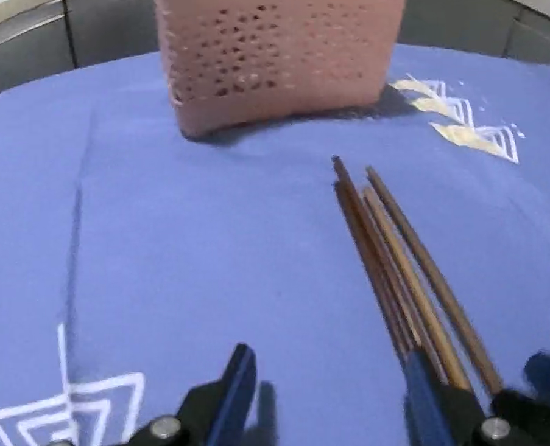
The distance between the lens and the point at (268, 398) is 13.1 centimeters.
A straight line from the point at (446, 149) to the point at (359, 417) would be 19.2 centimeters long.
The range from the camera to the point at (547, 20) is 48.2 centimeters.
